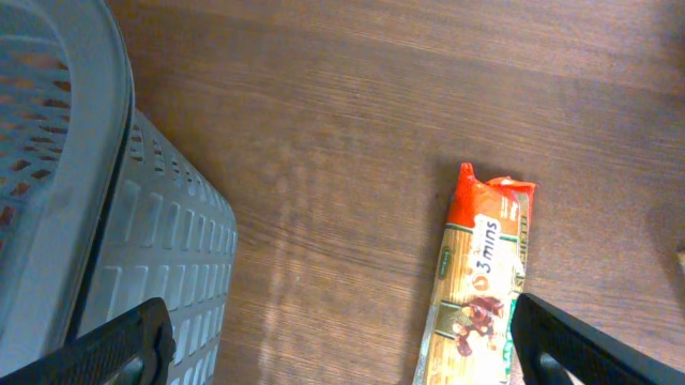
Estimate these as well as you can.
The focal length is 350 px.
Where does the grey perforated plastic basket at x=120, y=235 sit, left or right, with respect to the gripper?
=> left
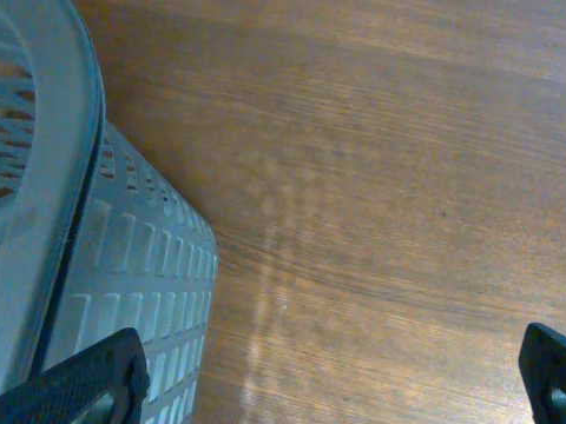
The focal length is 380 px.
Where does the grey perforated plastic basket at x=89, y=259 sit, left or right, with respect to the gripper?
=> left
